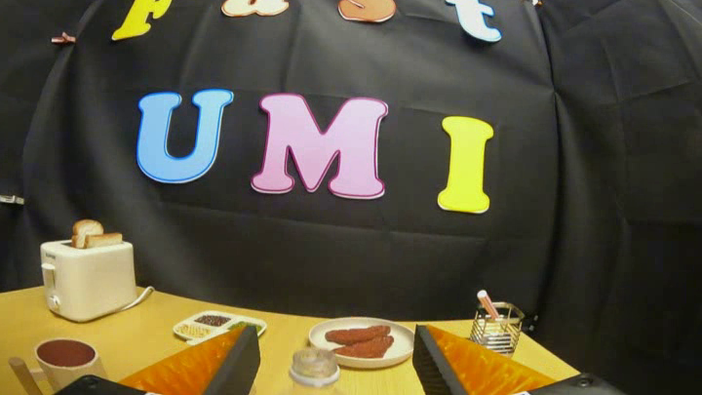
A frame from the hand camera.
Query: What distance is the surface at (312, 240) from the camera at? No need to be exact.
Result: roughly 32 inches
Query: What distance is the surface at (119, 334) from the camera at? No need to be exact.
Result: roughly 16 inches
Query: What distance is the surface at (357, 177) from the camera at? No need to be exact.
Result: roughly 33 inches
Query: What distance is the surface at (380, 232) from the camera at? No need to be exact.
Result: roughly 32 inches
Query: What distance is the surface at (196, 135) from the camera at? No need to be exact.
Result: roughly 33 inches
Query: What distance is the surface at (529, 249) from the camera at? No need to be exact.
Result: roughly 32 inches
